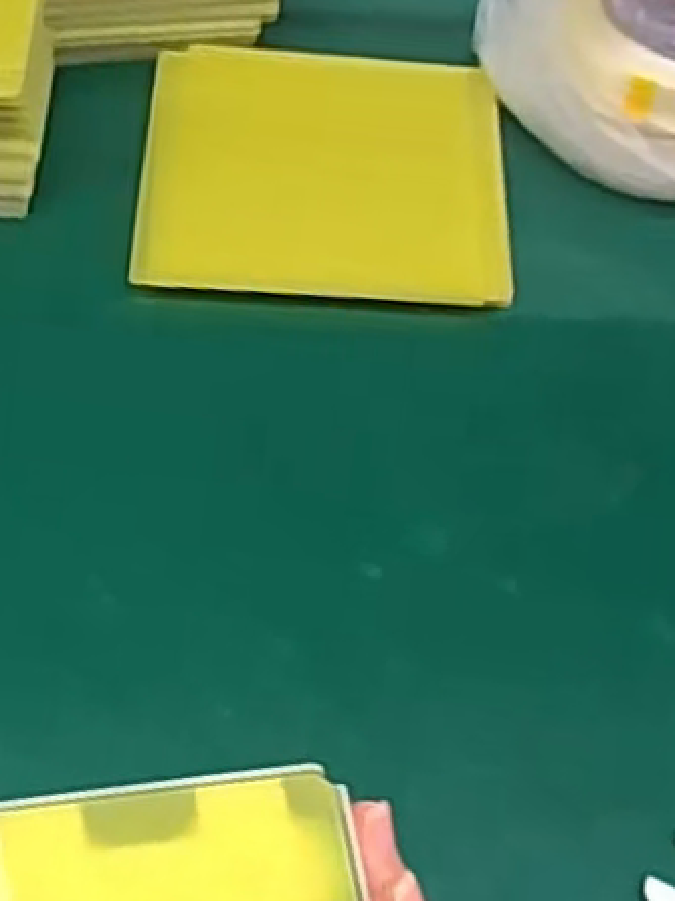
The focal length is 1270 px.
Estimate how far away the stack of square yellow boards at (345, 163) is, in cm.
52.2
